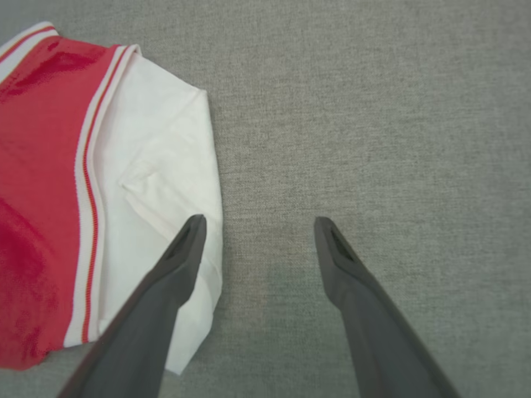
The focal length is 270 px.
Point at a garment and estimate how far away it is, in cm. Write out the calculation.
Location: (57, 172)
Edge pixels: (59, 36), (59, 348)
Apparent size = 348 − 36 = 312 px
Real size ≈ 17.7 cm
Distance = focal length × real size / apparent size = 270 × 17.7 / 312 = 15.3 cm
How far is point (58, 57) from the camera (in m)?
0.160
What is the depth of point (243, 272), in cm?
13.3
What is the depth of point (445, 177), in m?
0.125
